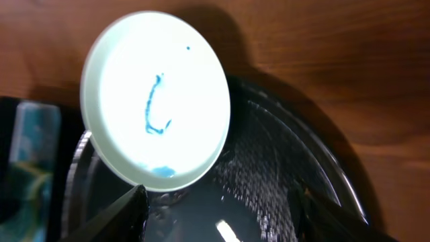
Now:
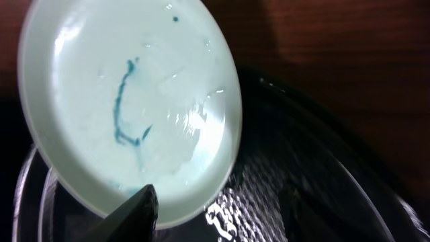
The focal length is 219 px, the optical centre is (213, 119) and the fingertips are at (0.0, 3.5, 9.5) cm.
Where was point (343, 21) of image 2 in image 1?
[294, 46]
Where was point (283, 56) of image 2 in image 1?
[258, 68]
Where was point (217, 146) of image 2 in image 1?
[216, 132]
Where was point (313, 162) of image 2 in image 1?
[279, 137]
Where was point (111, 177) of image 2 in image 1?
[143, 159]
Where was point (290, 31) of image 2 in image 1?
[262, 53]
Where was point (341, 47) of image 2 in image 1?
[293, 62]
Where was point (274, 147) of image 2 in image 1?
[254, 130]
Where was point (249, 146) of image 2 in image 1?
[238, 130]
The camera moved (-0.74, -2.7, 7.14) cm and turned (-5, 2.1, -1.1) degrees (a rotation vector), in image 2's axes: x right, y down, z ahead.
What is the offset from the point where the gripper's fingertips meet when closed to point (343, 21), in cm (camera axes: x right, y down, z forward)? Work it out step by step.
In image 1: (294, 46)
Lens distortion: small
Corrected for the turn = (294, 46) rotated by (5, -2.1, 1.1) degrees = (289, 27)
Disparity in x = 289 - 343 = -54 px
Pixels from centre = 289 - 213 = 76 px
Depth = (focal length · move right - pixels from centre · move ahead) / disparity = (219 · (-0.74) - 76 · 7.14) / (-54) = (-162.06 - 542.64) / (-54) = -704.7 / (-54) = 13.1 cm
Right of the camera ≈ 7.9 cm
Down from the camera ≈ -6.0 cm
From the fingertips = (right, down, depth) - fingertips = (7.9, -6.0, 13.1) - (0.0, 3.5, 9.5) = (7.9, -9.5, 3.6) cm
Between the fingers? no
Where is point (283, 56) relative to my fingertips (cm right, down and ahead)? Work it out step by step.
In image 1: (258, 68)
Lens distortion: small
Corrected for the turn = (258, 68) rotated by (5, -2.1, 1.1) degrees = (252, 49)
Disparity in x = 252 - 283 = -31 px
Pixels from centre = 252 - 213 = 39 px
Depth = (focal length · move right - pixels from centre · move ahead) / disparity = (219 · (-0.74) - 39 · 7.14) / (-31) = (-162.06 - 278.46) / (-31) = -440.52 / (-31) = 14.2 cm
Right of the camera = (x - centre x) · depth / focal length = (283 - 213) · 14.2 / 219 = 4.5 cm
Down from the camera = (y - centre y) · depth / focal length = (56 - 119) · 14.2 / 219 = -4.1 cm
From the fingertips = (right, down, depth) - fingertips = (4.5, -4.1, 14.2) - (0.0, 3.5, 9.5) = (4.5, -7.6, 4.7) cm
Between the fingers? no
